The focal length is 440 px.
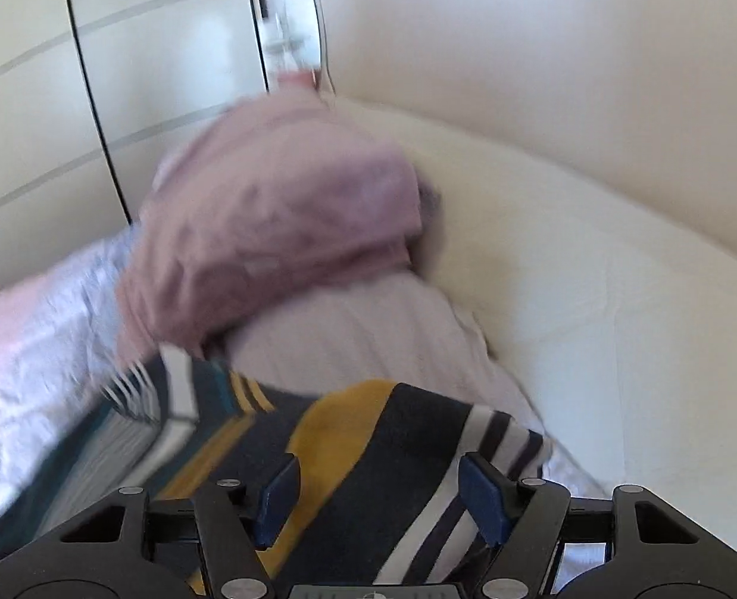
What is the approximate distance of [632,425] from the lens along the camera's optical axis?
0.966ft

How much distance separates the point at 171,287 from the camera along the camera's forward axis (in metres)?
0.565

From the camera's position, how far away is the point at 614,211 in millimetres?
393

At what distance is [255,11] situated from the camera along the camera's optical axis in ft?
6.092

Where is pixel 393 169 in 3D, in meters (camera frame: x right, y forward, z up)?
(0.033, 0.591, 0.179)

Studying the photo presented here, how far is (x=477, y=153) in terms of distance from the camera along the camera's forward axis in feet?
1.923

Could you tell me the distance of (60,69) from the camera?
5.214 ft

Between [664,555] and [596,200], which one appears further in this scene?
[596,200]

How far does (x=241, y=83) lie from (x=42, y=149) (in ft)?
3.604

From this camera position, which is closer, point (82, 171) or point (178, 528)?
point (178, 528)

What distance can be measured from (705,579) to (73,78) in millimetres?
2503

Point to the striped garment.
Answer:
(376, 467)

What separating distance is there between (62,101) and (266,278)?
2.038 metres

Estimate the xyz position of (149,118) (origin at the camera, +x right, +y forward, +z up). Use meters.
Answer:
(-1.102, 1.923, 0.946)

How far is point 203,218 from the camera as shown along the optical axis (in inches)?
22.95

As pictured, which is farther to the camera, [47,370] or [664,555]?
[47,370]

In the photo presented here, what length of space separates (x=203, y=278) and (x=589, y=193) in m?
0.481

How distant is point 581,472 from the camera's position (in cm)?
34.3
